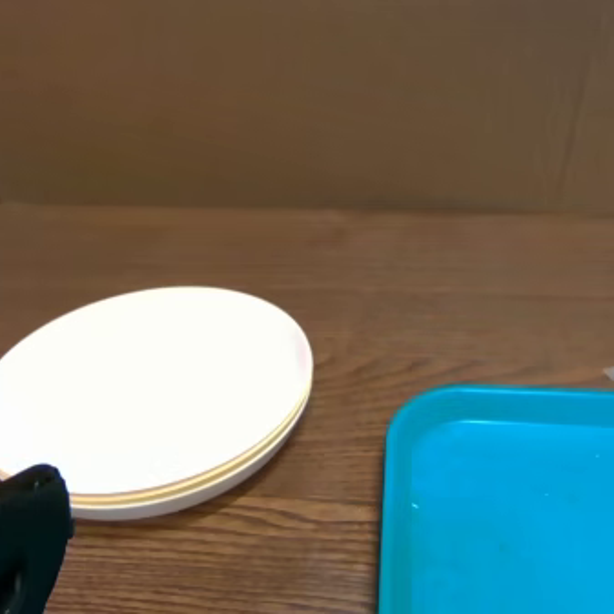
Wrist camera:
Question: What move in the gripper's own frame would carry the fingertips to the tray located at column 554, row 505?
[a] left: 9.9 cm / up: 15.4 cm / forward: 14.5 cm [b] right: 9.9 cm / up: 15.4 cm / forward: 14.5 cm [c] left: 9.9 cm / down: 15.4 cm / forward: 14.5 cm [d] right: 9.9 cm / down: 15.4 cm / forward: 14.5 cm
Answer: d

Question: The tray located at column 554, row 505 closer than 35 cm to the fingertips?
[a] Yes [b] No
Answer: a

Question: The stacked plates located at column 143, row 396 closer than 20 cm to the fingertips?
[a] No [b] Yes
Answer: a

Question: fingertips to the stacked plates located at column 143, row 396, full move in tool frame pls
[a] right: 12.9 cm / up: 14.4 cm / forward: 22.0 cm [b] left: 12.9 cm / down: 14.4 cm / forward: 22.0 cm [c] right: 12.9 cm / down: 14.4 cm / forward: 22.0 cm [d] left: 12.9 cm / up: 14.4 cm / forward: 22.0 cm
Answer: b

